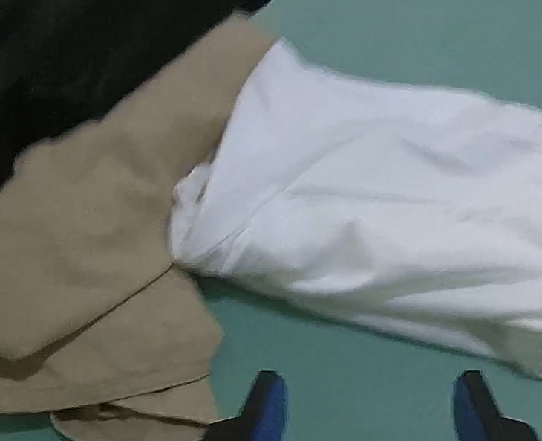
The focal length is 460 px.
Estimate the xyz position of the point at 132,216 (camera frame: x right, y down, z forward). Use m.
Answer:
(-0.066, -0.003, 0.210)

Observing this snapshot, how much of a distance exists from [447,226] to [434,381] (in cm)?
8.2

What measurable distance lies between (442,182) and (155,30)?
0.19 meters

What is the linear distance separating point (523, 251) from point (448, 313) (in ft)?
0.18

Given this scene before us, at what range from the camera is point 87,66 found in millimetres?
228

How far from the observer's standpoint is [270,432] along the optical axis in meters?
0.09

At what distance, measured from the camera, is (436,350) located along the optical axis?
0.734 ft

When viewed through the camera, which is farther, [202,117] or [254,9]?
[254,9]

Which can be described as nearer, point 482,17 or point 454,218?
point 454,218

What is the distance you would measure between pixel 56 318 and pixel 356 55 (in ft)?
1.19

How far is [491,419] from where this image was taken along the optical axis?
0.08 metres

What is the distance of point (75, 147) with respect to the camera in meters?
0.20

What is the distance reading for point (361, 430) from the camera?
0.19 meters

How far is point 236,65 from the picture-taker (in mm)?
281

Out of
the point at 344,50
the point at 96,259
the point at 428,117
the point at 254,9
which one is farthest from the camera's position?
the point at 344,50

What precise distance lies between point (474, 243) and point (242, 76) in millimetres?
173

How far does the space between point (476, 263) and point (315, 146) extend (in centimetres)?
10.5

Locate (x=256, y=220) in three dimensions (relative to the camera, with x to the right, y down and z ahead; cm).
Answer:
(-0.7, 0.0, 21.7)

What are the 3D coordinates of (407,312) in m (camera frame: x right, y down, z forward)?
(0.067, 0.046, 0.218)

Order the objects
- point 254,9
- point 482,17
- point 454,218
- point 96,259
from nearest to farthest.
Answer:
point 96,259 < point 454,218 < point 254,9 < point 482,17

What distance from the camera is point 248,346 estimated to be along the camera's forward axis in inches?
8.55

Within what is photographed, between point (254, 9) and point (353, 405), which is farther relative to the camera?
point (254, 9)

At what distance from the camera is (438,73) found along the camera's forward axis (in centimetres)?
42.4
